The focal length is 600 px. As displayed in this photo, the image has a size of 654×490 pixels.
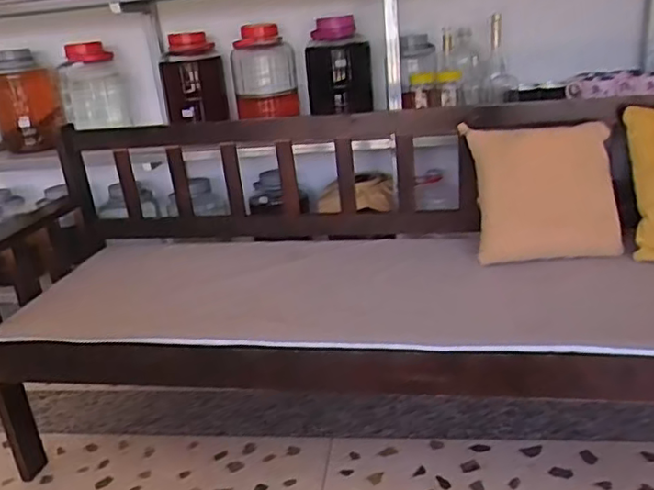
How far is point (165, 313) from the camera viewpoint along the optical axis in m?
1.655

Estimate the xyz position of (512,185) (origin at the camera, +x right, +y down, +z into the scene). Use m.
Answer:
(0.444, -0.142, 1.452)

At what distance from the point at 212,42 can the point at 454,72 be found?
799 millimetres

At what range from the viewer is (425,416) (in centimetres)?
169.1

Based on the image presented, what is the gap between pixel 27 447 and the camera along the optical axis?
146.5 centimetres

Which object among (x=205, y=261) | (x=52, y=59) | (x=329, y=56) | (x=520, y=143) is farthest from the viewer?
(x=52, y=59)

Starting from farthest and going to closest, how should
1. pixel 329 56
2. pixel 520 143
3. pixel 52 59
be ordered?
pixel 52 59, pixel 329 56, pixel 520 143

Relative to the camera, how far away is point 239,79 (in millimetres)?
1984

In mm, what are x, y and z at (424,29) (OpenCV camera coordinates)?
(302, -666, 1869)

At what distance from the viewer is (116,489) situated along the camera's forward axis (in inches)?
56.44

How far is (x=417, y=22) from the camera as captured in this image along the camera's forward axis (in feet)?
6.108

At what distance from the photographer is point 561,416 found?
1.609m

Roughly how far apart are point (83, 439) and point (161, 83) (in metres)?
1.170

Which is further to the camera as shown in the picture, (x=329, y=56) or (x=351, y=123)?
(x=329, y=56)

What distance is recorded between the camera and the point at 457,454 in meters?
1.493

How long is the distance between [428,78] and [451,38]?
152 millimetres

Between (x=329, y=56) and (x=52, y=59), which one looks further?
(x=52, y=59)

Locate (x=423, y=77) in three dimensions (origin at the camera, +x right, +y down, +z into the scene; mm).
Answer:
(295, -509, 1838)

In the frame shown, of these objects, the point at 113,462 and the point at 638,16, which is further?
the point at 638,16

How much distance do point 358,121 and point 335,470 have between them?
34.18 inches

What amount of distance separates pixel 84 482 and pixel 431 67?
60.39 inches

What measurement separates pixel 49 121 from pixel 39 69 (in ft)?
0.582

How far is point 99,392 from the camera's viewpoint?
1803 millimetres
